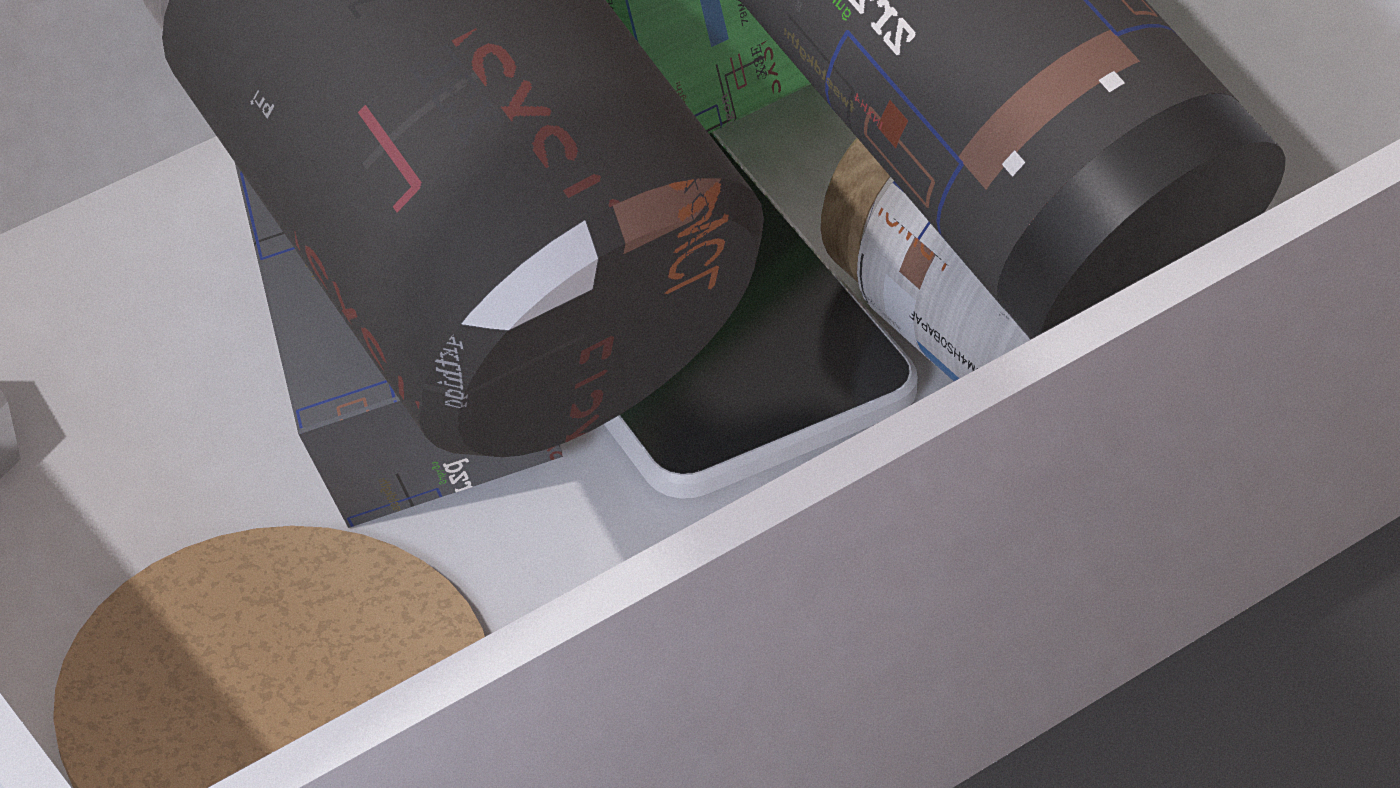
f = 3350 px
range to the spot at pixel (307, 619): 78.0 cm.
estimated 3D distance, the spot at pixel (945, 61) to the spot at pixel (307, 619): 19.9 cm.
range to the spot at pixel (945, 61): 72.6 cm.
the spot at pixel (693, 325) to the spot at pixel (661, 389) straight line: 8.5 cm.
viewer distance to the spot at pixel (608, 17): 73.1 cm.
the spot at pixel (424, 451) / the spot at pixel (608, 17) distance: 12.1 cm.
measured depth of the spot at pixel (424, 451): 78.9 cm.
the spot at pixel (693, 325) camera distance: 74.3 cm.
